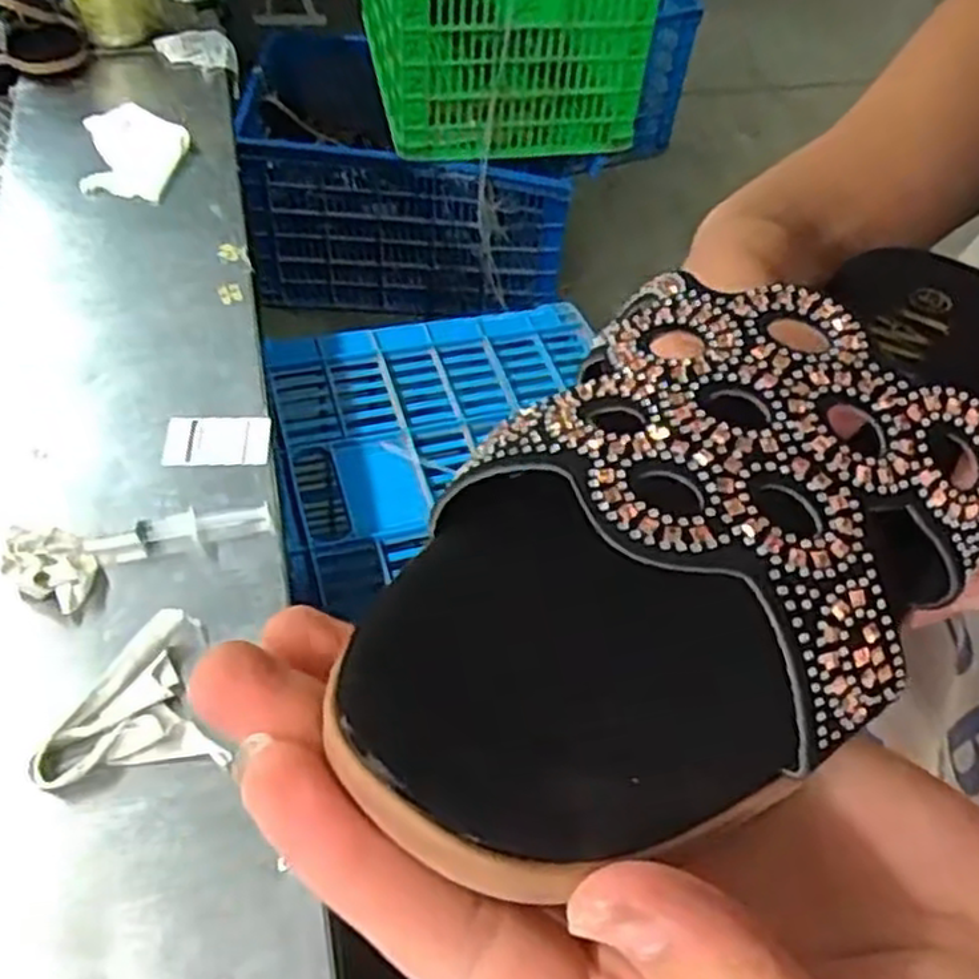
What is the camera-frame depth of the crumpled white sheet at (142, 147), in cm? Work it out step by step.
Edges: (90, 138), (191, 138)
Physical size across the view ≈ 10.9 cm
Size in pixels = 191 - 90 = 101 px
Focal length ≈ 900 px
Distance = focal length * physical size / size in pixels = 900 * 10.9 / 101 = 97.1 cm
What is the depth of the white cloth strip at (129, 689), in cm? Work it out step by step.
Edges: (30, 778), (228, 749)
Physical size across the view ≈ 12.8 cm
Size in pixels = sqrt((228 - 30)^2 + (778 - 749)^2) = 200 px
Distance = focal length * physical size / size in pixels = 900 * 12.8 / 200 = 57.6 cm
